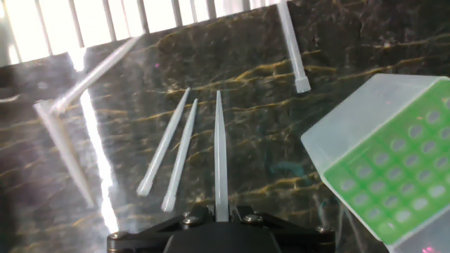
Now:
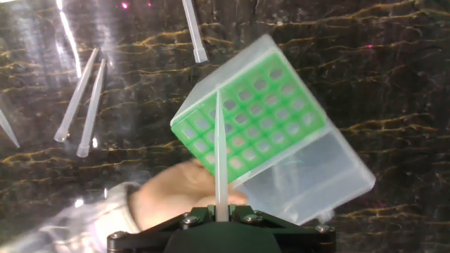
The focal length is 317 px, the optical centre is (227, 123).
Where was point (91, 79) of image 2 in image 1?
[180, 122]
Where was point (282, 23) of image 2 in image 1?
[389, 45]
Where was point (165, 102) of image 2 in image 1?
[261, 141]
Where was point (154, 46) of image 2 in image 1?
[250, 80]
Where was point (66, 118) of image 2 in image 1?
[151, 168]
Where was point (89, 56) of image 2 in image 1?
[180, 97]
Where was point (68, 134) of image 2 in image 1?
[152, 186]
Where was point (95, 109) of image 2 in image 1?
[185, 155]
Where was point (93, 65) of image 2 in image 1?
[184, 107]
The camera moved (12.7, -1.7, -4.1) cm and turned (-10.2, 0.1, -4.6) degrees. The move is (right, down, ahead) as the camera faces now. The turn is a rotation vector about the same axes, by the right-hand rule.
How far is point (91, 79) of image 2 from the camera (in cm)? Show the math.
Same point in image 1: (180, 122)
Lens distortion: small
Without the rotation = (180, 122) rotated by (10.2, -0.1, 4.6) degrees = (181, 61)
Shift in x = 181 - 91 = 90 px
Pixels from centre = 181 - 227 = -46 px
Depth = (focal length · move right - pixels from centre · move ahead) / shift = (317 · 12.7 - (-46) · (-4.1)) / 90 = (4025.9 - 188.6) / 90 = 3837.3 / 90 = 42.6 cm
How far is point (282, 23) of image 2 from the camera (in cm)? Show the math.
Same point in image 1: (389, 45)
Lens distortion: small
Without the rotation = (389, 45) rotated by (10.2, -0.1, 4.6) degrees = (406, -4)
Shift in x = 406 - 282 = 124 px
Pixels from centre = 406 - 227 = 179 px
Depth = (focal length · move right - pixels from centre · move ahead) / shift = (317 · 12.7 - 179 · (-4.1)) / 124 = (4025.9 - (-733.9)) / 124 = 4759.8 / 124 = 38.4 cm
